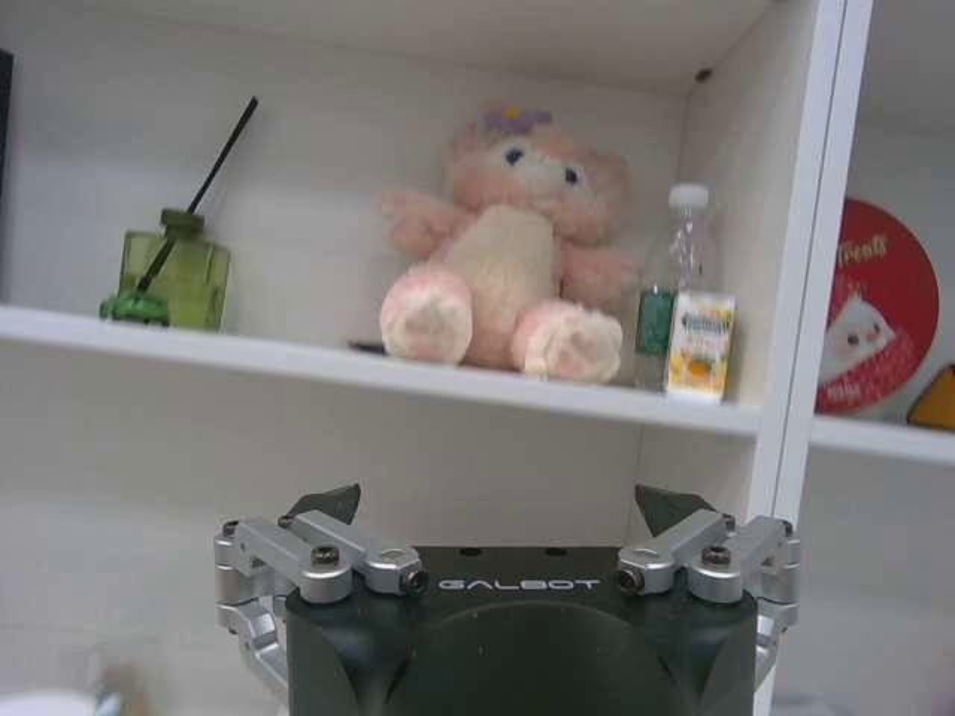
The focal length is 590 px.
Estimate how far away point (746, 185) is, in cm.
47.2
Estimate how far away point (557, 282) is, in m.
0.536
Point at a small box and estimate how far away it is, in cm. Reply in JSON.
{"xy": [702, 336], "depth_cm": 43.5}
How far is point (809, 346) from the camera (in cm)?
40.6
